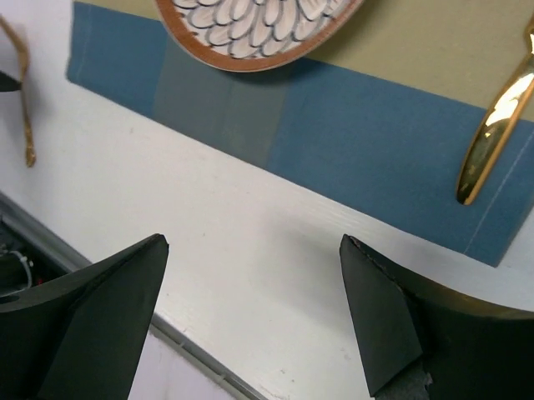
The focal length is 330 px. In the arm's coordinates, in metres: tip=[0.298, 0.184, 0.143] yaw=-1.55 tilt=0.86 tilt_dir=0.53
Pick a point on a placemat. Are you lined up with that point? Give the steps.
Placemat: at (368, 121)
Going straight down, the gripper lands at: (340, 203)
Gap right in the image ≈ 0.018 m
Gap up in the image ≈ 0.063 m
Image right, in the arm's axes = (cos(yaw), sin(yaw)) = (cos(-1.55), sin(-1.55)) = (0.021, -1.000)
Image up, in the arm's axes = (-sin(yaw), cos(yaw)) = (1.000, 0.021)
Move = gap right × image right + gap up × image up = 0.018 × (0.021, -1.000) + 0.063 × (1.000, 0.021) = (0.063, -0.017) m
New position = tip + move = (0.298, 0.184) + (0.063, -0.017) = (0.361, 0.167) m
Length of the move = √(0.063² + (-0.017)²) = 0.065 m
Lined up (within 0.02 m)? 0.065 ≥ 0.02, so no
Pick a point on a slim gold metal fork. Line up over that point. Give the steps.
Slim gold metal fork: at (499, 121)
Going straight down, the gripper lands at: (340, 203)
Gap right in the image ≈ 0.098 m
Gap up in the image ≈ 0.060 m
Image right, in the arm's axes = (cos(yaw), sin(yaw)) = (cos(-1.55), sin(-1.55)) = (0.021, -1.000)
Image up, in the arm's axes = (-sin(yaw), cos(yaw)) = (1.000, 0.021)
Move = gap right × image right + gap up × image up = 0.098 × (0.021, -1.000) + 0.060 × (1.000, 0.021) = (0.062, -0.097) m
New position = tip + move = (0.298, 0.184) + (0.062, -0.097) = (0.360, 0.087) m
Length of the move = √(0.062² + (-0.097)²) = 0.115 m
Lined up before the move (within 0.02 m)? 0.115 ≥ 0.02, so no
